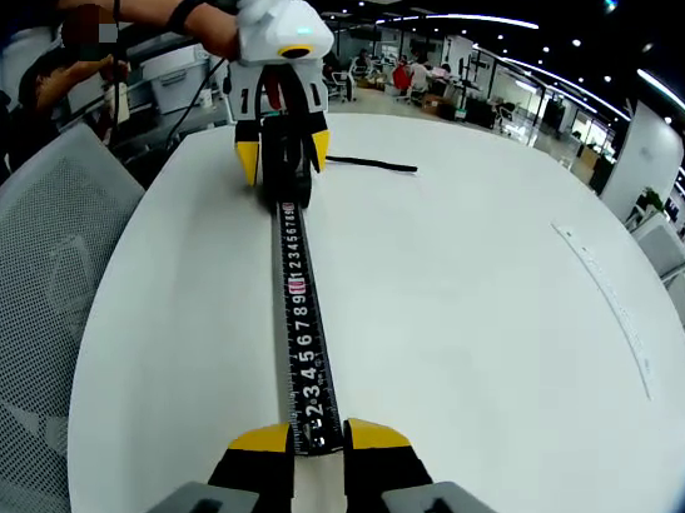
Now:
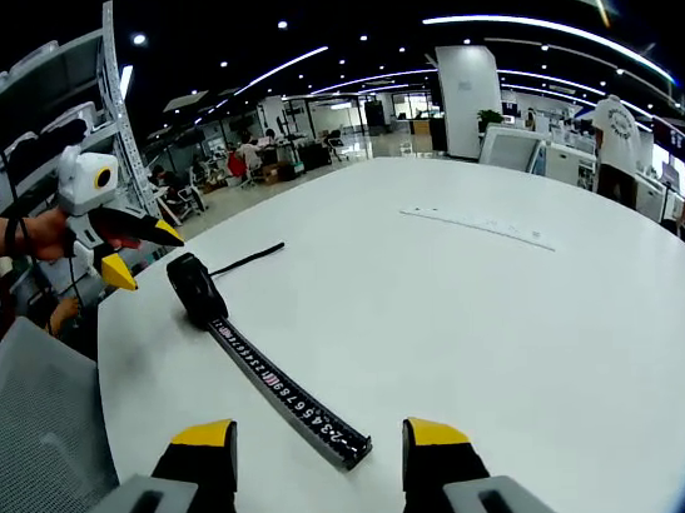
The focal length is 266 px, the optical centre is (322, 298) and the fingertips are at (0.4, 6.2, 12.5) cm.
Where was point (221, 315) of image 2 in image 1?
[298, 202]
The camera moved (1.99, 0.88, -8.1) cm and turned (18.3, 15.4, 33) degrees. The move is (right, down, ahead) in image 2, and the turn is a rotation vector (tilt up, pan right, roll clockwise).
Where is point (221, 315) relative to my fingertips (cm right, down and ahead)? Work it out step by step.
Same point in image 1: (298, 202)
Lens distortion: too large to triangulate
Estimated depth ≈ 30.6 cm
Right of the camera ≈ -12.3 cm
Down from the camera ≈ 2.2 cm
From the fingertips = (right, down, depth) - fingertips = (-12.3, 2.2, 30.6) - (0.4, 6.2, 12.5) = (-12.7, -4.0, 18.1) cm
Between the fingers? no
